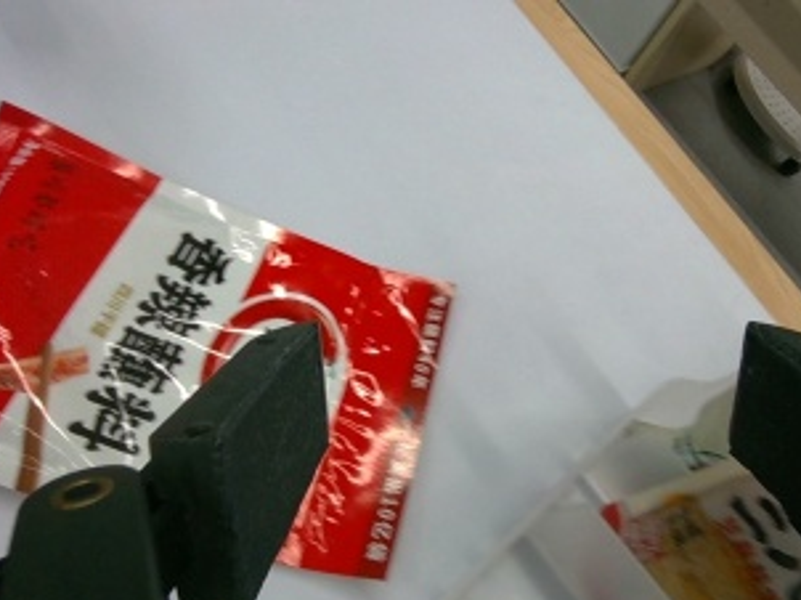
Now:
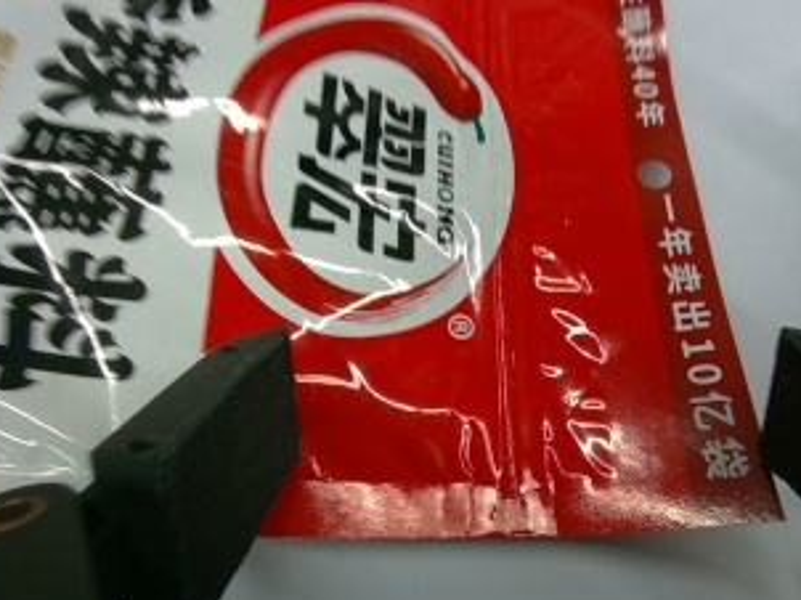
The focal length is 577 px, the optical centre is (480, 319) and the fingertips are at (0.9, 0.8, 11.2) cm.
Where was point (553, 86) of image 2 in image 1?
[376, 356]
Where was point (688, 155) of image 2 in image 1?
[426, 409]
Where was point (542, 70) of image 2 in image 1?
[374, 346]
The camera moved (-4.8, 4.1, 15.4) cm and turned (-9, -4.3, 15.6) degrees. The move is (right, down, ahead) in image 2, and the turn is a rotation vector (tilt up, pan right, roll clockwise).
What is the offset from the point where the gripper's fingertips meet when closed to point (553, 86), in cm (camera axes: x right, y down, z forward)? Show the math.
In image 1: (376, 356)
Lens distortion: small
Corrected for the turn = (376, 356) rotated by (9, 4.3, -15.6) degrees = (421, 287)
Shift in y = 287 - 86 = 201 px
Pixels from centre = 287 - 319 = -32 px
Depth = (focal length * move down - pixels from centre * move ahead) / shift = (577 * 4.1 - (-32) * 15.4) / 201 = (2365.7 - (-492.8)) / 201 = 2858.5 / 201 = 14.2 cm
Right of the camera = (x - centre x) * depth / focal length = (553 - 480) * 14.2 / 577 = 1.8 cm
Down from the camera = (y - centre y) * depth / focal length = (86 - 319) * 14.2 / 577 = -5.7 cm
Offset = (right, down, depth) - fingertips = (1.8, -5.7, 14.2) - (0.9, 0.8, 11.2) = (0.9, -6.5, 3.0) cm
Between the fingers? no
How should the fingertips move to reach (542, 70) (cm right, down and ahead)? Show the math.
In image 1: (374, 346)
Lens distortion: small
Corrected for the turn = (374, 346) rotated by (9, 4.3, -15.6) degrees = (416, 278)
Shift in y = 278 - 70 = 208 px
Pixels from centre = 278 - 319 = -41 px
Depth = (focal length * move down - pixels from centre * move ahead) / shift = (577 * 4.1 - (-41) * 15.4) / 208 = (2365.7 - (-631.4)) / 208 = 2997.1 / 208 = 14.4 cm
Right of the camera = (x - centre x) * depth / focal length = (542 - 480) * 14.4 / 577 = 1.5 cm
Down from the camera = (y - centre y) * depth / focal length = (70 - 319) * 14.4 / 577 = -6.2 cm
Offset = (right, down, depth) - fingertips = (1.5, -6.2, 14.4) - (0.9, 0.8, 11.2) = (0.6, -7.0, 3.2) cm
Between the fingers? no
